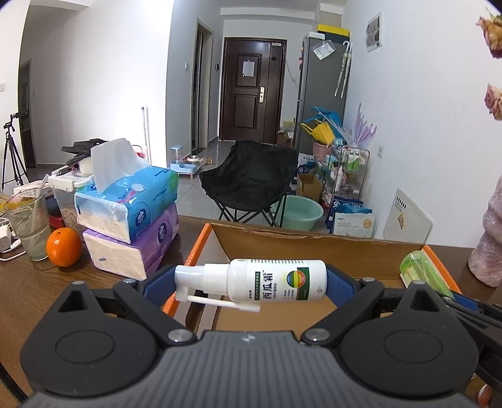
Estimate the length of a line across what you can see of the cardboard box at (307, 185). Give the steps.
Actual span ~ 22.9 cm
Endpoints: (297, 182), (321, 190)
Span in the image = sqrt((321 - 297)**2 + (190 - 182)**2) = 25 px
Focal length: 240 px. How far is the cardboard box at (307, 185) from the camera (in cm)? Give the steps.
Depth = focal length * actual span / span in the image = 240 * 22.9 / 25 = 219.8 cm
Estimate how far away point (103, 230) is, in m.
0.257
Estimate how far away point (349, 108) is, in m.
2.282
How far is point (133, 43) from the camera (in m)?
1.888
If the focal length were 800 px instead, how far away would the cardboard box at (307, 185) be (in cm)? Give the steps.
Depth = focal length * actual span / span in the image = 800 * 22.9 / 25 = 732.8 cm
